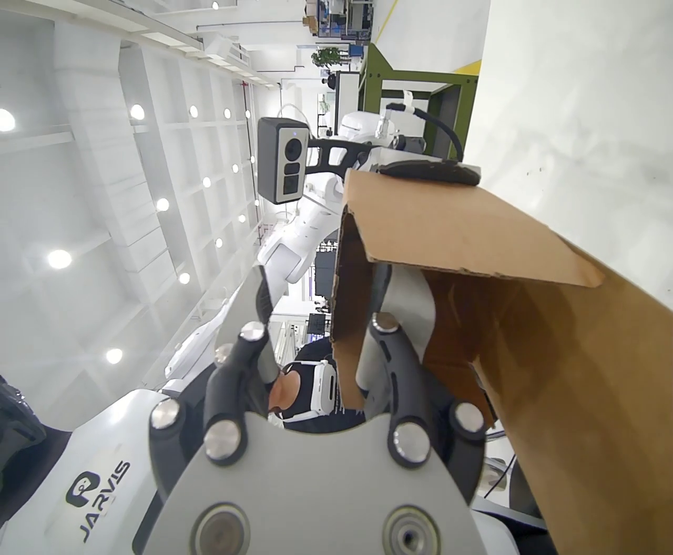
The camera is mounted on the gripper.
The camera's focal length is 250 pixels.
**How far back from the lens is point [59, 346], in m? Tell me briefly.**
2.95 metres or so.

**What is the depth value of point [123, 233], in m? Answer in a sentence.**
I'd estimate 3.53 metres.

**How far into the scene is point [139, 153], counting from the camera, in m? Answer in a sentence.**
I'd say 3.94 metres.

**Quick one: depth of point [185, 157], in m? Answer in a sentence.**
The camera is 4.45 metres from point [185, 157].

